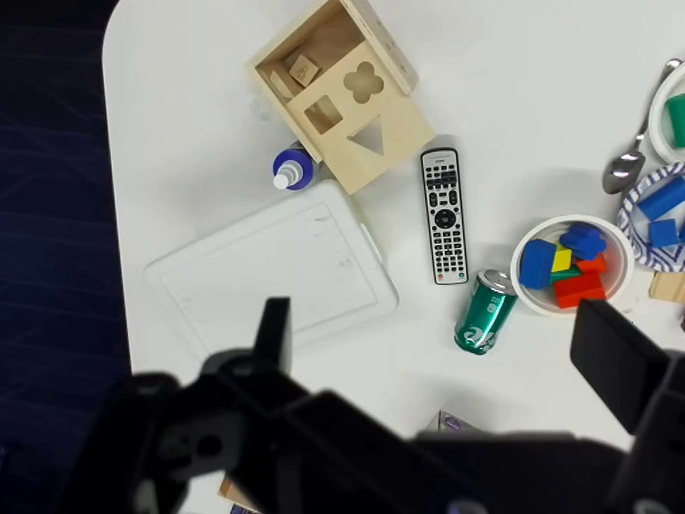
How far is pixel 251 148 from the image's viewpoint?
0.785m

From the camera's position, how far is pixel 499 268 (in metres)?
0.793

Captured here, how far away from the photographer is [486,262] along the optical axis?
79.2cm

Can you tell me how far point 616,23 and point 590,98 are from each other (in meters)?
0.088

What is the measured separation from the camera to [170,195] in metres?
0.837

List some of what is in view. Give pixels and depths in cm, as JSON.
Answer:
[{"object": "remote", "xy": [444, 214], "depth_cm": 76.9}, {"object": "green can", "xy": [484, 314], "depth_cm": 76.7}]

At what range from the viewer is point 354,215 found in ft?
2.265

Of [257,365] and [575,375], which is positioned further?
[575,375]

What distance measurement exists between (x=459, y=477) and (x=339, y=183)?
62.4cm

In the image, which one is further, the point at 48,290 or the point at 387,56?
the point at 48,290

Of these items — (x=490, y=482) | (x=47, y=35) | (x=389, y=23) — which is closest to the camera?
(x=490, y=482)

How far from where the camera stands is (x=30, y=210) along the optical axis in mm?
1733

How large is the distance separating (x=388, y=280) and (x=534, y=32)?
364mm

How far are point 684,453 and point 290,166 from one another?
1.891 feet

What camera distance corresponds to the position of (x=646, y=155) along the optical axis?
692 mm

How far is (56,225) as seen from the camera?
1.737 meters

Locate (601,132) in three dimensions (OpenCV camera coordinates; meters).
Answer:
(0.339, -0.163, 0.693)

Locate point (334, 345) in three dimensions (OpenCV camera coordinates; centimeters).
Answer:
(-1.4, 15.3, 90.5)
